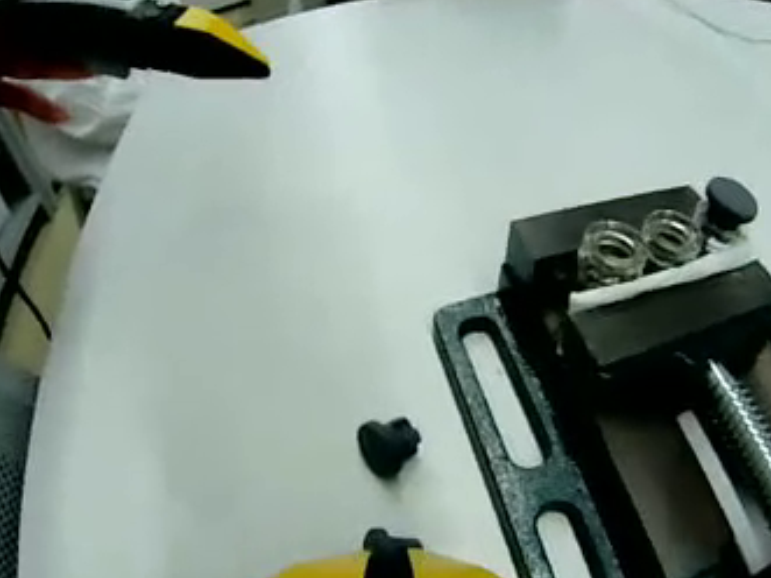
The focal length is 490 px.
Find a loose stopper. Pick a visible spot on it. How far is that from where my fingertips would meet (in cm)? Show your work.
Where the fingertips would meet: at (394, 541), depth ~ 12.5 cm
Loose stopper: at (387, 446), depth ~ 14.2 cm
Ahead = object depth - fingertip depth = 14.2 - 12.5 = 1.7 cm
Right of the fingertips ~ -0.2 cm
Down from the fingertips ~ -2.4 cm
Distance = sqrt(ahead**2 + right**2 + down**2) = sqrt(1.7**2 + (-0.2)**2 + (-2.4)**2) = 2.9 cm
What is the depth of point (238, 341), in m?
0.19
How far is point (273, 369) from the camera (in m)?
0.18
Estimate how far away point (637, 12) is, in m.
0.42
